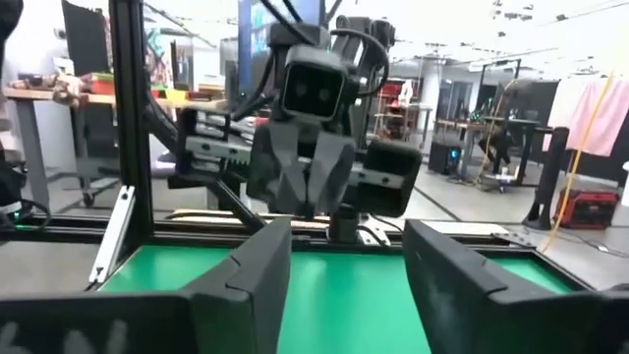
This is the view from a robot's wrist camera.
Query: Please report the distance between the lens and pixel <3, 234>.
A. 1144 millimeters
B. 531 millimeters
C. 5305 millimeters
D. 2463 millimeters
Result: B
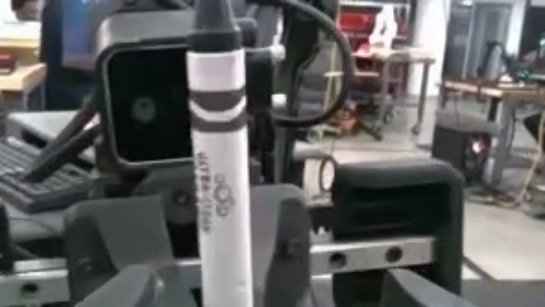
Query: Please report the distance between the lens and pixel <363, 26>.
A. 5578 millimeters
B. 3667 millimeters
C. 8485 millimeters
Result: A
